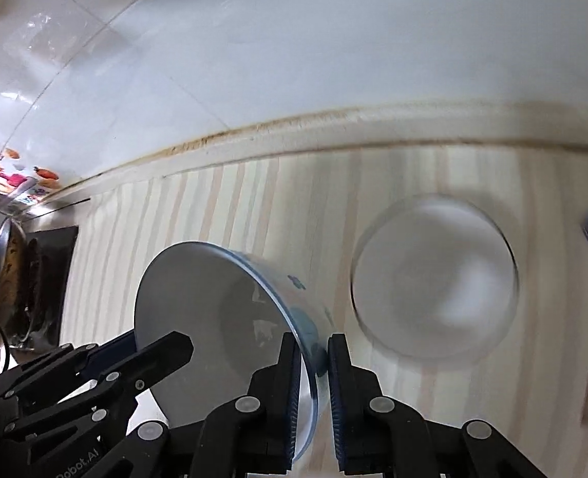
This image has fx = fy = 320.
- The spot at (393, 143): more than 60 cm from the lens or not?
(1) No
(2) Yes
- 1
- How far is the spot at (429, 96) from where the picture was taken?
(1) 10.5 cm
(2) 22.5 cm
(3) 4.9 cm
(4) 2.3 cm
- 2
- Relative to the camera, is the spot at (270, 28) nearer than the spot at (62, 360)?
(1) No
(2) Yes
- 1
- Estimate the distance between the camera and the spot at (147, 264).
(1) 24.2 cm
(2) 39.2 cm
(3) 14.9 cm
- 2
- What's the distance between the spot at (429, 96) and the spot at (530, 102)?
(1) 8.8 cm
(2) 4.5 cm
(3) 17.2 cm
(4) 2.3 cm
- 1
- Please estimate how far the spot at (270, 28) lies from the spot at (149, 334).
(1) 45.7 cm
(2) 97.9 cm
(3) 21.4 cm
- 3
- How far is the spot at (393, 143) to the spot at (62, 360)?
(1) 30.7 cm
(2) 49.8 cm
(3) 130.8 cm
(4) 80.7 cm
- 1
